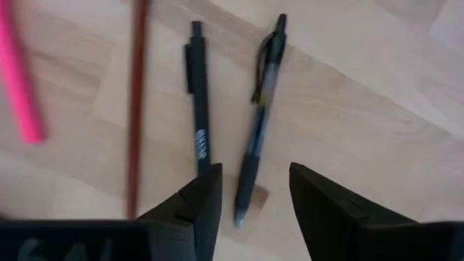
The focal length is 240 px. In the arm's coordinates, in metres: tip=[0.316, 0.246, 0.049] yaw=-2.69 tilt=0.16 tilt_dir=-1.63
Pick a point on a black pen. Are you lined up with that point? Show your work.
Black pen: pixel (199, 95)
Where the gripper would land: (243, 145)
Offset right in the image ≈ -0.028 m
Offset up in the image ≈ 0.032 m
Image right, in the arm's axes = (cos(yaw), sin(yaw)) = (cos(-2.69), sin(-2.69)) = (-0.900, -0.436)
Image up, in the arm's axes = (-sin(yaw), cos(yaw)) = (0.436, -0.900)
Move = offset right * image right + offset up * image up = -0.028 * (-0.900, -0.436) + 0.032 * (0.436, -0.900) = (0.039, -0.017) m
Target = tip + move = (0.316, 0.246) + (0.039, -0.017) = (0.355, 0.229) m
Length of the move = sqrt(0.039^2 + (-0.017)^2) = 0.043 m
Lined up (within 0.02 m)? 0.043 >= 0.02, so no
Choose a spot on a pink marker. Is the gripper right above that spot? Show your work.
Pink marker: pixel (18, 72)
Where the gripper would land: (243, 145)
Offset right in the image ≈ -0.132 m
Offset up in the image ≈ 0.045 m
Image right, in the arm's axes = (cos(yaw), sin(yaw)) = (cos(-2.69), sin(-2.69)) = (-0.900, -0.436)
Image up, in the arm's axes = (-sin(yaw), cos(yaw)) = (0.436, -0.900)
Move = offset right * image right + offset up * image up = -0.132 * (-0.900, -0.436) + 0.045 * (0.436, -0.900) = (0.138, 0.017) m
Target = tip + move = (0.316, 0.246) + (0.138, 0.017) = (0.454, 0.263) m
Length of the move = sqrt(0.138^2 + 0.017^2) = 0.139 m
Lined up (within 0.02 m)? 0.139 >= 0.02, so no
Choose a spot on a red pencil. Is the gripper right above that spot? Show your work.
Red pencil: pixel (136, 102)
Where the gripper would land: (243, 145)
Offset right in the image ≈ -0.067 m
Offset up in the image ≈ 0.028 m
Image right, in the arm's axes = (cos(yaw), sin(yaw)) = (cos(-2.69), sin(-2.69)) = (-0.900, -0.436)
Image up, in the arm's axes = (-sin(yaw), cos(yaw)) = (0.436, -0.900)
Move = offset right * image right + offset up * image up = -0.067 * (-0.900, -0.436) + 0.028 * (0.436, -0.900) = (0.073, 0.004) m
Target = tip + move = (0.316, 0.246) + (0.073, 0.004) = (0.389, 0.250) m
Length of the move = sqrt(0.073^2 + 0.004^2) = 0.073 m
Lined up (within 0.02 m)? 0.073 >= 0.02, so no
